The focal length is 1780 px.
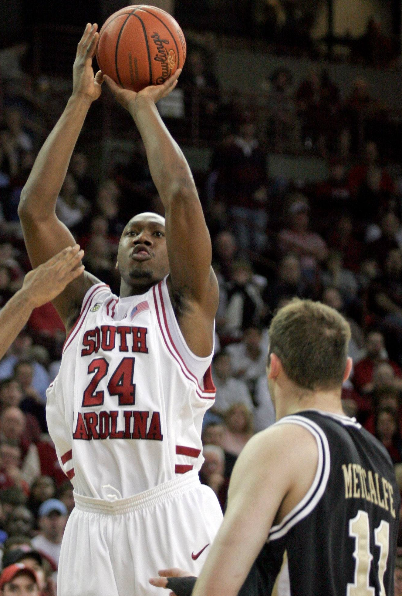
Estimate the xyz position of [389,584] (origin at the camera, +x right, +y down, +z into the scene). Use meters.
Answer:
(0.54, 0.82, 5.10)

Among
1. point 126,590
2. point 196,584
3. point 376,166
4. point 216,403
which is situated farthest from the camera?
point 376,166

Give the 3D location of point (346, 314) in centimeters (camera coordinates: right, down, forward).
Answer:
(186, 22, 2273)

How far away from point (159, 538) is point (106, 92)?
67.8 ft

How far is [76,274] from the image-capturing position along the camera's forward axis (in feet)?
23.2

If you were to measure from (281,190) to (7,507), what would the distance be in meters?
15.7

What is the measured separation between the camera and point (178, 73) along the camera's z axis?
7.98m

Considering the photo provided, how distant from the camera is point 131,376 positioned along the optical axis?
23.0 feet

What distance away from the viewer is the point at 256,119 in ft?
101

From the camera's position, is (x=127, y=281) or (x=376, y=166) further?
(x=376, y=166)

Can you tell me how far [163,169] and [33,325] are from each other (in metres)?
11.6

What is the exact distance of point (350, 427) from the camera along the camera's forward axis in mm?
5143

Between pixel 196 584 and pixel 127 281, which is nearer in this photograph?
pixel 196 584

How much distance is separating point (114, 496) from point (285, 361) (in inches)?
74.6

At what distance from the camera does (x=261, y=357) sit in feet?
62.7

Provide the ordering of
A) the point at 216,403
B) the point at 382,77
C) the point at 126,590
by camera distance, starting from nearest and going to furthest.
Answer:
the point at 126,590 < the point at 216,403 < the point at 382,77

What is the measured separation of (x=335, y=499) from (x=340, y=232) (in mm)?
21644

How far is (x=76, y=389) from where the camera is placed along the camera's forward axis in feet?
23.4

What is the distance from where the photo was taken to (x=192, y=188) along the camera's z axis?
7.08 meters

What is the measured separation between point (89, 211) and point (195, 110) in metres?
7.18

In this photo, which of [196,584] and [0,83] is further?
[0,83]

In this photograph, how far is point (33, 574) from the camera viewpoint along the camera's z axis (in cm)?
1097

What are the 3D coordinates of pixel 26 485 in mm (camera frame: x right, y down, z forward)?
(-1433, 1540, 14659)
